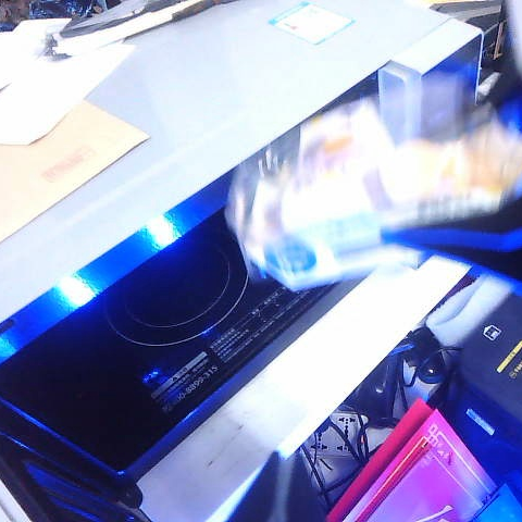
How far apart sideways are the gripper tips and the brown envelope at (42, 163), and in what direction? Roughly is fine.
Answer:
Left: 192 mm.
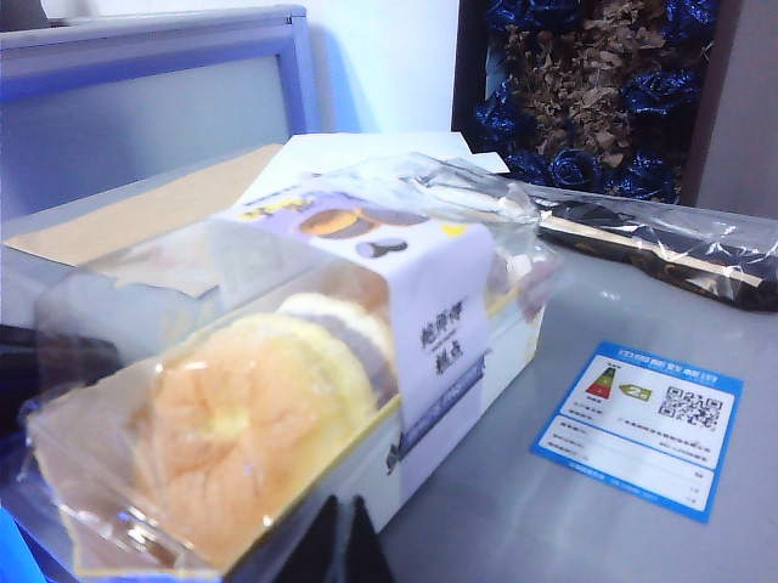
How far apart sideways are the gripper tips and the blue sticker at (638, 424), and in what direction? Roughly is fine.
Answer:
Right: 80 mm.
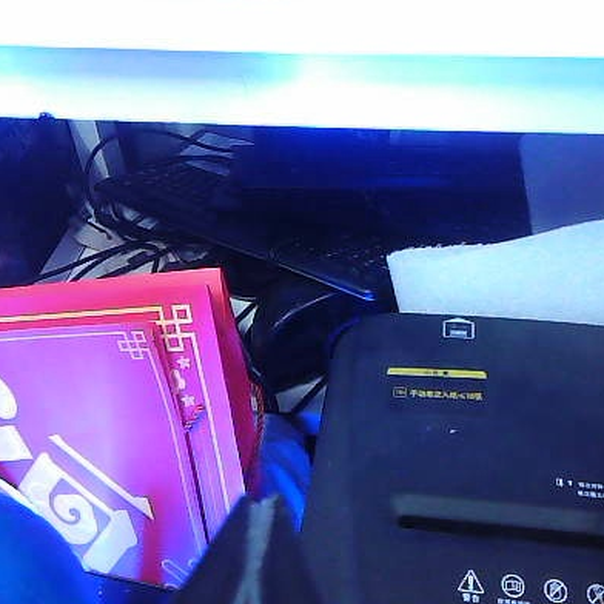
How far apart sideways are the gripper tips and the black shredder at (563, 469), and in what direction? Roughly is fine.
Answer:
Right: 142 mm.
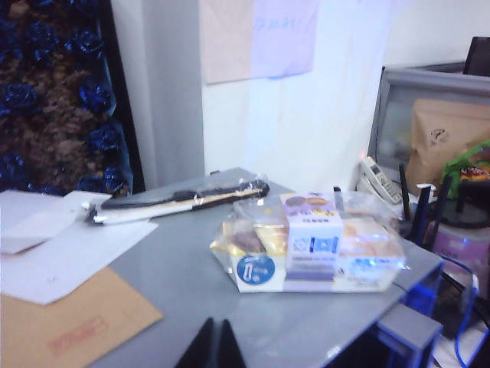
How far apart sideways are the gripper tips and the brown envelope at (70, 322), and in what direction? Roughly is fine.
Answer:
Left: 120 mm.
